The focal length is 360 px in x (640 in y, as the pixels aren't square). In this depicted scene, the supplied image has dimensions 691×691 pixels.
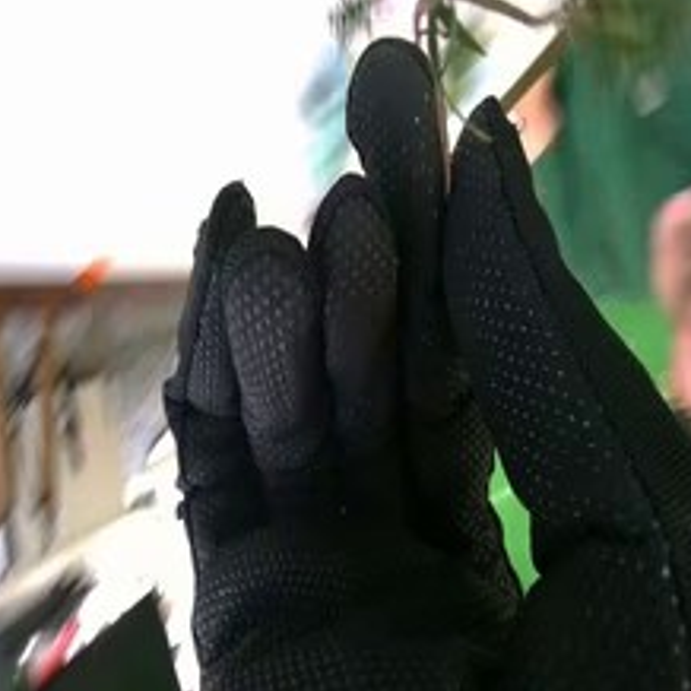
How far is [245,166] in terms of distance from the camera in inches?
8.79

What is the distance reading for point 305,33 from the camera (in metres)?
0.179

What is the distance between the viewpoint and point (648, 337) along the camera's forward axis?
3.536 feet

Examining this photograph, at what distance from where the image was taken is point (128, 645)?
92.5cm

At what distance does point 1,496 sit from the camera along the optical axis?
79.2 cm

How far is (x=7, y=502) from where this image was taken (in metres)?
0.805

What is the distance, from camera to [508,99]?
37.0cm

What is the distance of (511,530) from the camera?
1337mm

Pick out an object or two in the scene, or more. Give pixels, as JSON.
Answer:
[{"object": "thin sprig", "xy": [435, 39]}]
